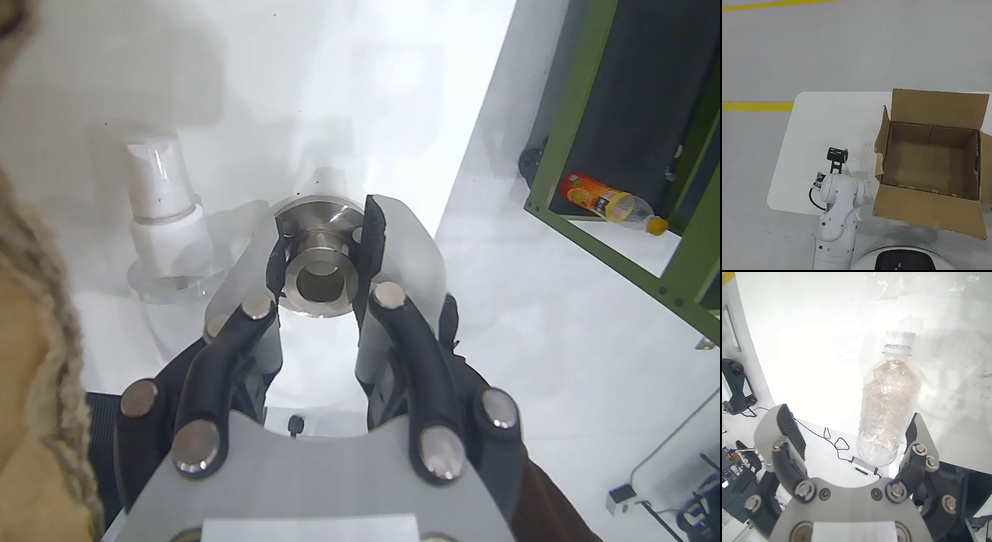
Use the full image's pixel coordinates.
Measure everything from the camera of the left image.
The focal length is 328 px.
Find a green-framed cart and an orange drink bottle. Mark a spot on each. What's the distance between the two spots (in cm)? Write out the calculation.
Green-framed cart: pixel (583, 83), depth ≈ 57.5 cm
Orange drink bottle: pixel (611, 204), depth ≈ 58.9 cm
Offset in the image plane ≈ 23.5 cm
Depth offset = 58.9 - 57.5 = 1.4 cm
Straight-line distance = √(offset in the image plane² + depth offset²) = √(23.5² + 1.4²) = 23.5 cm
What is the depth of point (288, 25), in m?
0.110
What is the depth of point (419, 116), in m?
0.125
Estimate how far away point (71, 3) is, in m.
0.105
